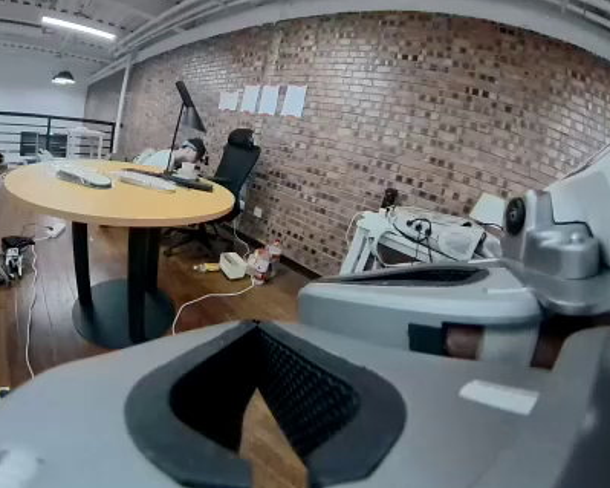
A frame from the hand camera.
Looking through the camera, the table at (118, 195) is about 59 cm away.
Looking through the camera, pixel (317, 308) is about 11 cm away.
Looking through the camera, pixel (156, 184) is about 77 cm away.
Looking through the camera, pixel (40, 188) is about 41 cm away.
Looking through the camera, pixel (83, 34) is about 203 cm away.
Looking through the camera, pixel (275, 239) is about 227 cm away.
